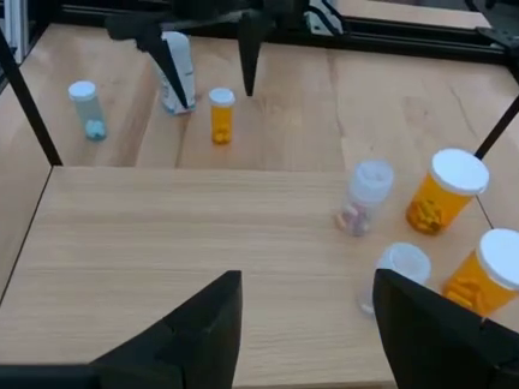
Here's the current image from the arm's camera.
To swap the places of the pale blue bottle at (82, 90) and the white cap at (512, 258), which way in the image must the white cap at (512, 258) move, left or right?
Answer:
left
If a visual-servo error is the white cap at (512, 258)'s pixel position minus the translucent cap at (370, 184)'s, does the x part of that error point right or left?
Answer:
right
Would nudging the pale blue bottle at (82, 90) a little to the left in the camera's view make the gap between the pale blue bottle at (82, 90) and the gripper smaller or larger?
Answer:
larger
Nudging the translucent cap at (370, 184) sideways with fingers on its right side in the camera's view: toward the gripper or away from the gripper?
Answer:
toward the gripper
